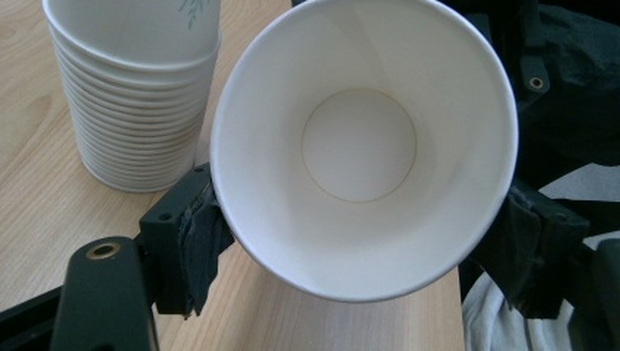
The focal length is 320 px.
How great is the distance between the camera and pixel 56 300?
62mm

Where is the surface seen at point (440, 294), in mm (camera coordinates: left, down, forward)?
(-107, 97, 258)

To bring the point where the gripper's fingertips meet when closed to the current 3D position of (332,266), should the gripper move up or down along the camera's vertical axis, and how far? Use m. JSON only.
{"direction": "down", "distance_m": 0.024}

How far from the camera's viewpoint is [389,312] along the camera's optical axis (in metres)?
0.230

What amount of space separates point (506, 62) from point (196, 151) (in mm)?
204

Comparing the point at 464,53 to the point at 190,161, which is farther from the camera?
the point at 190,161

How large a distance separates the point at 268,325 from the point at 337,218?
0.113 meters

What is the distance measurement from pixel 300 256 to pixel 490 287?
259mm

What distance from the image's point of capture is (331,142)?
12.9 centimetres

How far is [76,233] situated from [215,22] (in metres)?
0.141

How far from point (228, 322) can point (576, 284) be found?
6.67 inches

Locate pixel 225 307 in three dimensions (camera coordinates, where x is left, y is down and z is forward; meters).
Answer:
(0.050, 0.079, 0.189)

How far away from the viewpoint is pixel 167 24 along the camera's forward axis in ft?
0.409

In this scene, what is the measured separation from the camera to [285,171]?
0.381ft

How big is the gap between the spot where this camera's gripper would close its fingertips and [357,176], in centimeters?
2.3

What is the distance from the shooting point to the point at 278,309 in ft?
0.659

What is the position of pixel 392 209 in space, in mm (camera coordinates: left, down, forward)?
(-30, 13, 117)

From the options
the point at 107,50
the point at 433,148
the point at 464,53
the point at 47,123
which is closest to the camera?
the point at 464,53

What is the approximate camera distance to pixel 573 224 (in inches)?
2.67

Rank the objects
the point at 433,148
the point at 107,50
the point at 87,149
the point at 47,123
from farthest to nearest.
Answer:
the point at 47,123 > the point at 87,149 > the point at 107,50 > the point at 433,148

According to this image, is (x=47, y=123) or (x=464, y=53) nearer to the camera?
(x=464, y=53)

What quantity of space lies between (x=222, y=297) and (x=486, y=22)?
201 mm

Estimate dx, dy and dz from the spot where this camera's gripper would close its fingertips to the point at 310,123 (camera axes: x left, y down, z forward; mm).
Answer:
(10, -22, 13)

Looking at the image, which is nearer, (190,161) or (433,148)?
(433,148)

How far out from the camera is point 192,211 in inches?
2.94

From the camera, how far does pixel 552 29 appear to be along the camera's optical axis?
0.206 metres

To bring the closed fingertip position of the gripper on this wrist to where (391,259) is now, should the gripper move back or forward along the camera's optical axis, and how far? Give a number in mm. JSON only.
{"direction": "back", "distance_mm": 22}
